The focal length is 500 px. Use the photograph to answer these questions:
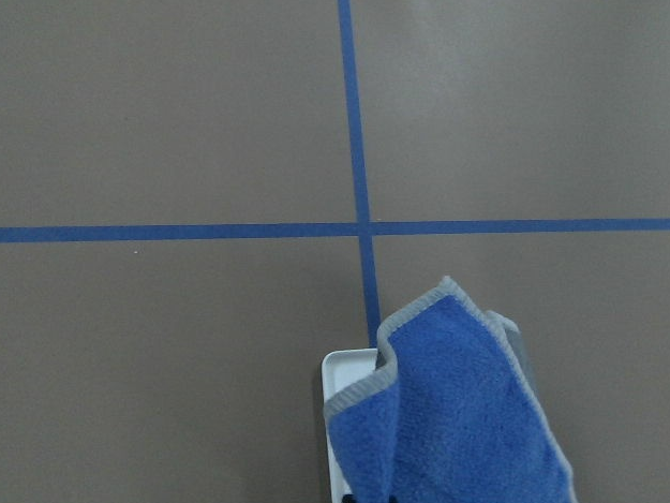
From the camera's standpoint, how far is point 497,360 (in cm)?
24.0

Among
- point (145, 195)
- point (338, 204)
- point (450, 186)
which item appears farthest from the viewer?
point (450, 186)

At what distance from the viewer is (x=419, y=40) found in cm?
41.6

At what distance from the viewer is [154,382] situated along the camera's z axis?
1.029ft

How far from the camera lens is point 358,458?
0.17m

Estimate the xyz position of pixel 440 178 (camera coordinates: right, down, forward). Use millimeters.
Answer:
(82, -57, 392)

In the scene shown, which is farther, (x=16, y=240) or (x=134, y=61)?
(x=134, y=61)

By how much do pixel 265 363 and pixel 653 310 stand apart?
1.051 ft

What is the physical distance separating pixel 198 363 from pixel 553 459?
0.728ft

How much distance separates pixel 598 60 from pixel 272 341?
15.24 inches

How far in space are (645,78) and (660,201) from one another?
0.394 ft

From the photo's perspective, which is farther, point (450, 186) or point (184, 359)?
point (450, 186)

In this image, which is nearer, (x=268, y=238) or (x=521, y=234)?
(x=268, y=238)

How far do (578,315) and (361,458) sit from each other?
0.957ft

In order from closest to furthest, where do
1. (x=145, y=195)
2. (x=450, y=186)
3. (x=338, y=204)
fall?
(x=145, y=195) → (x=338, y=204) → (x=450, y=186)

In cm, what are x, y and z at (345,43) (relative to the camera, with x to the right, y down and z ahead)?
(0.9, -16.6, 39.9)

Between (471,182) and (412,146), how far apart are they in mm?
56

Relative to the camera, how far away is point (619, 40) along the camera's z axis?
0.47 m

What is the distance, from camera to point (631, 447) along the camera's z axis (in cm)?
37.9

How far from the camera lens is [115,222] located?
1.081 feet

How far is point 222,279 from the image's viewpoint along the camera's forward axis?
337mm

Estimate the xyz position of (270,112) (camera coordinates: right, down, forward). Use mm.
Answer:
(-48, -104, 372)

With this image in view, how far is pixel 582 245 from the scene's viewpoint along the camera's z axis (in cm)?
40.9
